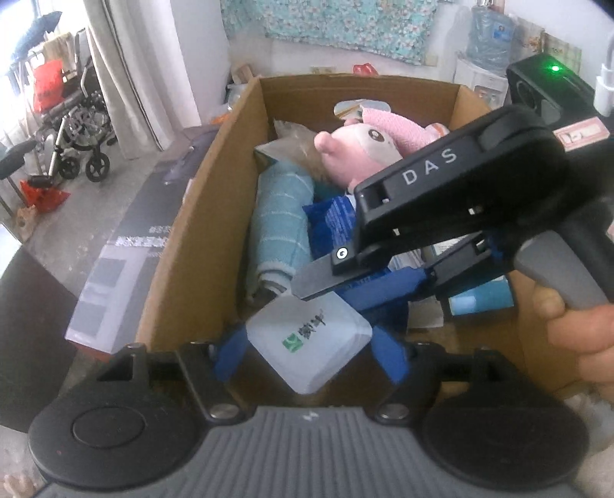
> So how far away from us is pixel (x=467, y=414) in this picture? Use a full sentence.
Measured from the camera, pixel (x=467, y=414) is 54 mm away.
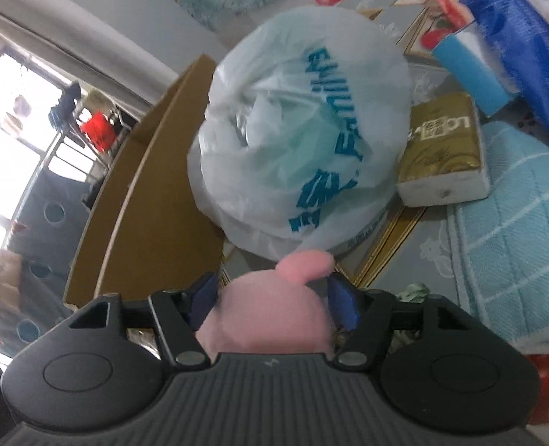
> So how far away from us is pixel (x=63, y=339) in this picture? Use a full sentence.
Measured from the camera, pixel (x=63, y=339) is 52 mm away.
